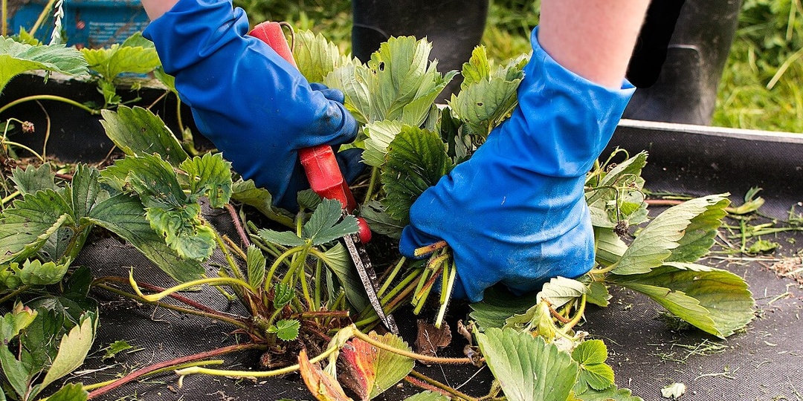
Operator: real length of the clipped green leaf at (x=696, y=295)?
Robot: 4 inches
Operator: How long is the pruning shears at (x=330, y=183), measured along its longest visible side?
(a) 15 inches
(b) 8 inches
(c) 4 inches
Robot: (b)
